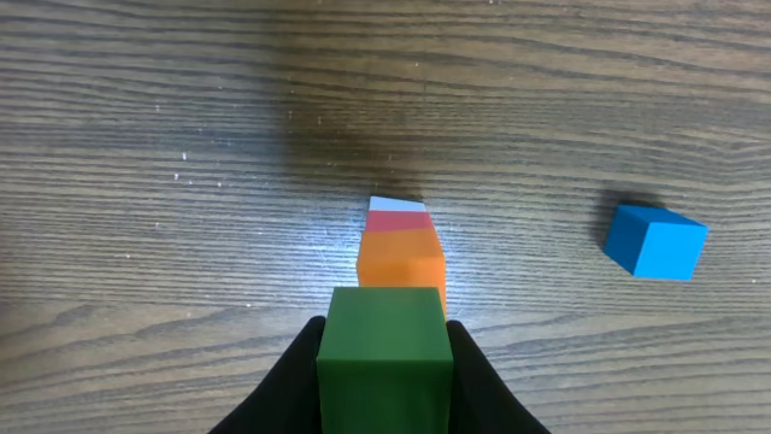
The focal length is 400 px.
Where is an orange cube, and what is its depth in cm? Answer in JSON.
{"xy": [404, 271], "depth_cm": 11.7}
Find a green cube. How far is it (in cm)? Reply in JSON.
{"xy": [386, 350], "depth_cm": 8.2}
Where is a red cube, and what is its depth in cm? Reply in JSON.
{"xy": [395, 222], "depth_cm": 14.8}
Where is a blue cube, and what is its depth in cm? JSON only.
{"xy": [653, 241], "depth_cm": 16.7}
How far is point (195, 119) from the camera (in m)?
0.18
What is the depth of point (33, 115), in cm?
17.9
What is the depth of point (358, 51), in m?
0.17
